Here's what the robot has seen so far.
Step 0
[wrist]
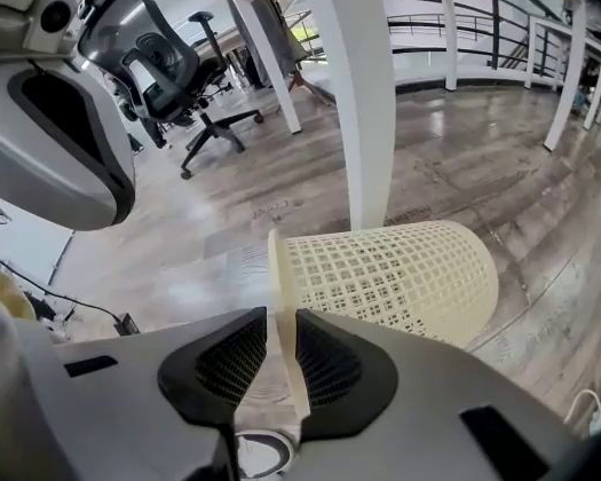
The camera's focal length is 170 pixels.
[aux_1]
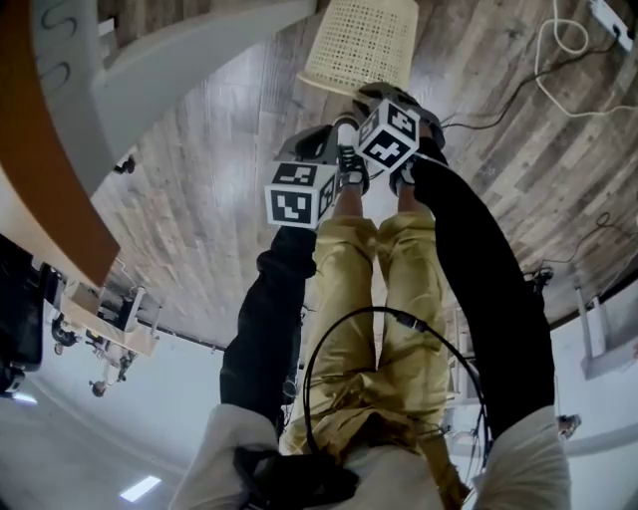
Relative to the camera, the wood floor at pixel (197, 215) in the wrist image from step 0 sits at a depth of 66.1 cm.
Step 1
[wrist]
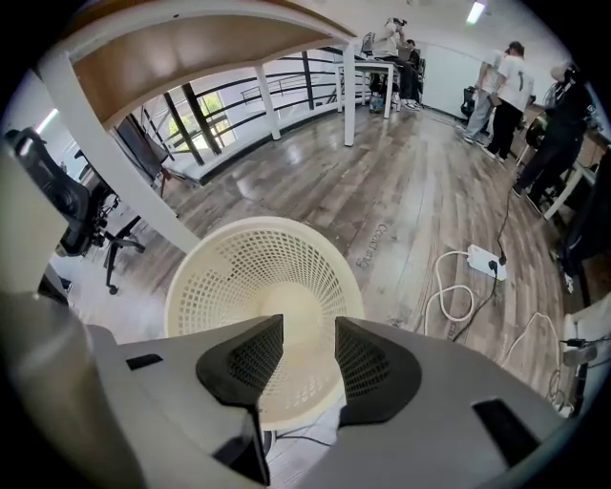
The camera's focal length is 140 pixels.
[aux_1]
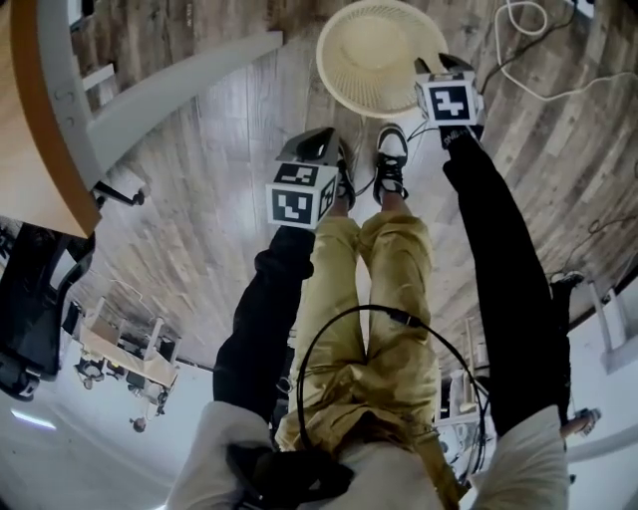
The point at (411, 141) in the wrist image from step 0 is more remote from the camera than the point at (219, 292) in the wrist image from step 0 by 10.0 cm.
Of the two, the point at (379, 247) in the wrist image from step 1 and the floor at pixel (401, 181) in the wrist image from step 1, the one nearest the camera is the point at (379, 247) in the wrist image from step 1.
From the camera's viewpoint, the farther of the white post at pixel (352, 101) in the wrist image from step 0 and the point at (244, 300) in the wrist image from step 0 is the point at (244, 300) in the wrist image from step 0.
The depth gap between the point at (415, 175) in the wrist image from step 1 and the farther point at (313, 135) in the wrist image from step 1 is 46.0 cm.
